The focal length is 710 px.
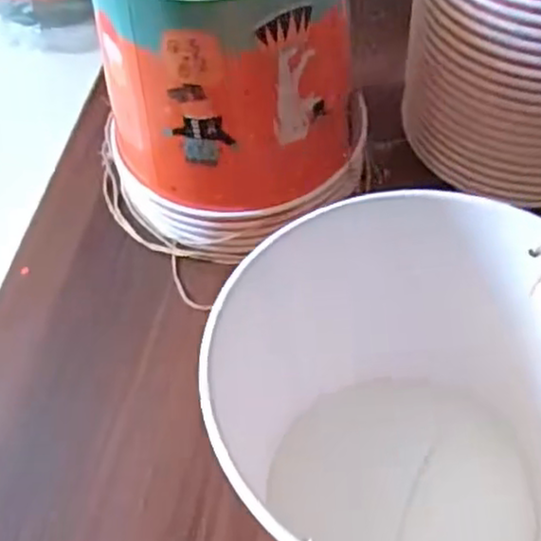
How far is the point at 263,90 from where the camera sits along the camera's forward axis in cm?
36.1

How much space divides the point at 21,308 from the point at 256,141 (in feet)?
0.606

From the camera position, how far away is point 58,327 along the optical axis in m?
0.435

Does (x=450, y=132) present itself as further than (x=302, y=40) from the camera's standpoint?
Yes

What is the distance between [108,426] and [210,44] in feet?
0.703

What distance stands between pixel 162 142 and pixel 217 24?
0.275 ft

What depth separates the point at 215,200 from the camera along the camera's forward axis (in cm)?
41.1

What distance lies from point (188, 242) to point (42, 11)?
245 millimetres

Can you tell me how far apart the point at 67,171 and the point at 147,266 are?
107 mm

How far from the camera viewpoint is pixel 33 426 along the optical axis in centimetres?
39.9

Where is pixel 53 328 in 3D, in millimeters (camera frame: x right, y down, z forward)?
(-133, 35, 434)

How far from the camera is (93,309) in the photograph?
1.443ft

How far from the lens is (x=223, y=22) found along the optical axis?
33.7 cm

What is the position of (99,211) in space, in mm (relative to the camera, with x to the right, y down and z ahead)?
(-116, -40, 479)

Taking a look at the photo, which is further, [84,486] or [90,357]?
[90,357]

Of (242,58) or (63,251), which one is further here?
(63,251)

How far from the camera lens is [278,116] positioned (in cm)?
37.3

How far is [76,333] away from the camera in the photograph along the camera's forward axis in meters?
0.431

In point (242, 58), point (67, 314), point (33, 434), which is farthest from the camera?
point (67, 314)

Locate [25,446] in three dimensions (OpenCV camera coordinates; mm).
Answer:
(-136, 98, 392)

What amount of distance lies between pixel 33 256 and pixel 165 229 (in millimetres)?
87

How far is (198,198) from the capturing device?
0.415 metres

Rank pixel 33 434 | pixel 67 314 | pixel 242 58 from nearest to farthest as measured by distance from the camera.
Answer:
1. pixel 242 58
2. pixel 33 434
3. pixel 67 314
